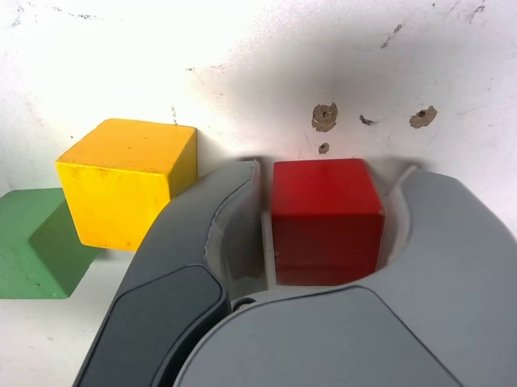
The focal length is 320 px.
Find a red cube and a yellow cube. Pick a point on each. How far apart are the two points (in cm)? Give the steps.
Red cube: pixel (325, 222), depth ≈ 11.0 cm
Yellow cube: pixel (129, 181), depth ≈ 11.0 cm
Difference across the image ≈ 7.0 cm
Depth difference = 11.0 − 11.0 = 0.0 cm
Straight-line distance = √(difference across the image² + depth difference²) = √(7.0² + 0.0²) = 7.0 cm
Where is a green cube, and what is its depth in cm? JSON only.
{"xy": [33, 241], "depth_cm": 13.5}
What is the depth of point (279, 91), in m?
0.127
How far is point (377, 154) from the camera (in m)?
0.139
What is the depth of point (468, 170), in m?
0.140
